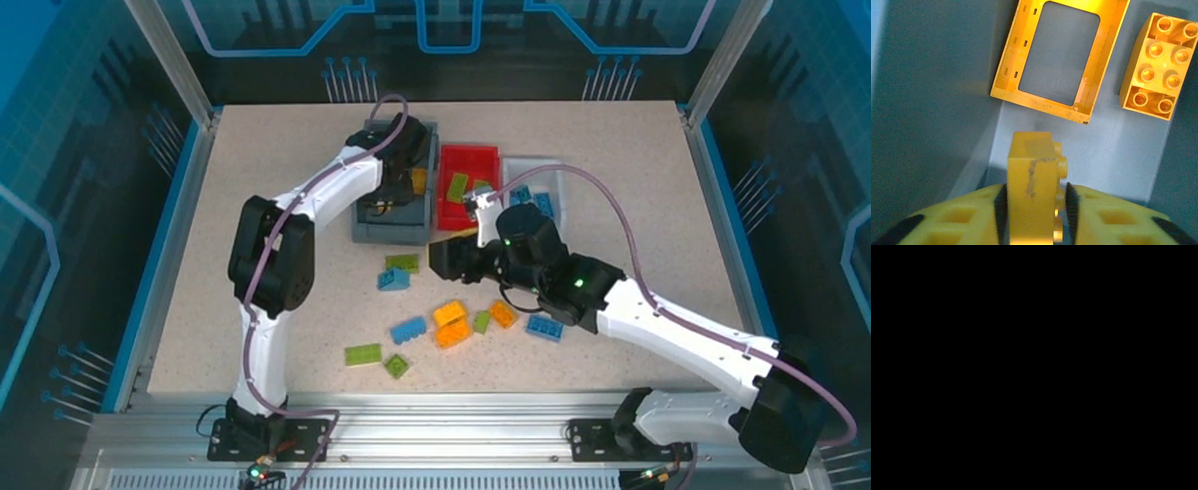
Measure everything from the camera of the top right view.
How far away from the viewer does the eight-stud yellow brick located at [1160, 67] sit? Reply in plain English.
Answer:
In this image, the depth of the eight-stud yellow brick located at [1160, 67] is roughly 12.8 cm.
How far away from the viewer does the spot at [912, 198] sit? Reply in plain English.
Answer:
In this image, the depth of the spot at [912, 198] is roughly 7.2 cm.
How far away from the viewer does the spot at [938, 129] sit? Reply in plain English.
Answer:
In this image, the depth of the spot at [938, 129] is roughly 8.0 cm.
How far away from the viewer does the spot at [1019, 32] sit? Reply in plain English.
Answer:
In this image, the depth of the spot at [1019, 32] is roughly 14.5 cm.
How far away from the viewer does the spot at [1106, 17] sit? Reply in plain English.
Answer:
In this image, the depth of the spot at [1106, 17] is roughly 14.4 cm.
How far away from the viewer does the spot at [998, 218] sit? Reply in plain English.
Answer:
In this image, the depth of the spot at [998, 218] is roughly 8.2 cm.
